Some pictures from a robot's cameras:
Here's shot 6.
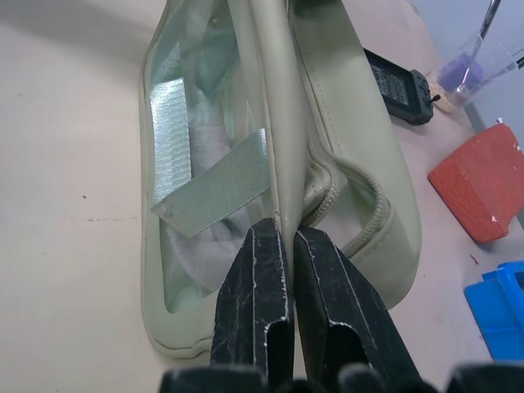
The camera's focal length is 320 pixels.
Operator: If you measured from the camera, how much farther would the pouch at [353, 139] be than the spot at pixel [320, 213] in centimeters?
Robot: Depth difference is 2.9 cm.
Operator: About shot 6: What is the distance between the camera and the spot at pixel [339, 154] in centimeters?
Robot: Somewhere near 11.9 cm.
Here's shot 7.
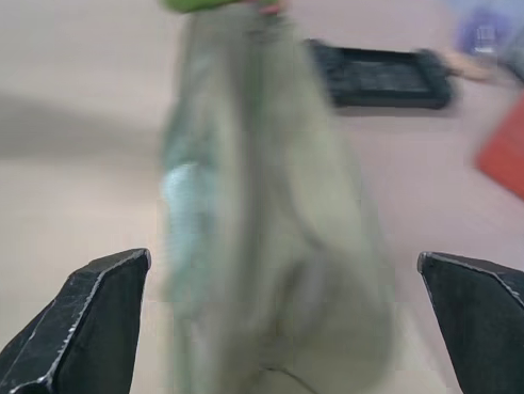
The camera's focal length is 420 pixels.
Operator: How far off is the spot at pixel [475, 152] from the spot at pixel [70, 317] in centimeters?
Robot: Estimated: 54.3 cm.
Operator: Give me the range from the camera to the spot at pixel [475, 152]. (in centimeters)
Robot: Roughly 51.8 cm from the viewpoint.
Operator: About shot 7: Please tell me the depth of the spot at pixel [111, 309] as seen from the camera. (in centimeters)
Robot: I'd estimate 7.4 cm.
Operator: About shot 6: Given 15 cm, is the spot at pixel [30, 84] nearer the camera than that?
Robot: No
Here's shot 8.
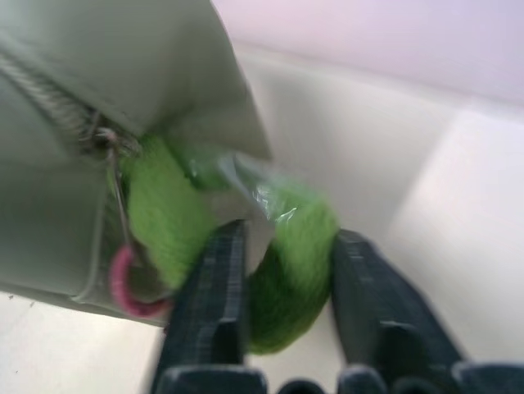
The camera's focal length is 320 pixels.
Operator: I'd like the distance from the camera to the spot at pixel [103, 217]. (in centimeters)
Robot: Roughly 9.2 cm.
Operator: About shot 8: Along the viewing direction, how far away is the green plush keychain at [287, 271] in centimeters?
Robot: 8.3 cm.
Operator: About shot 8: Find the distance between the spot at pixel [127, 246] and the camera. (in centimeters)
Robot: That's 9.3 cm.
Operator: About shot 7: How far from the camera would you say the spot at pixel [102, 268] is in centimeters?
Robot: It's 8.0 cm away.
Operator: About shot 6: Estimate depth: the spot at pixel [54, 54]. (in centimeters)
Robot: Approximately 25.2 cm.
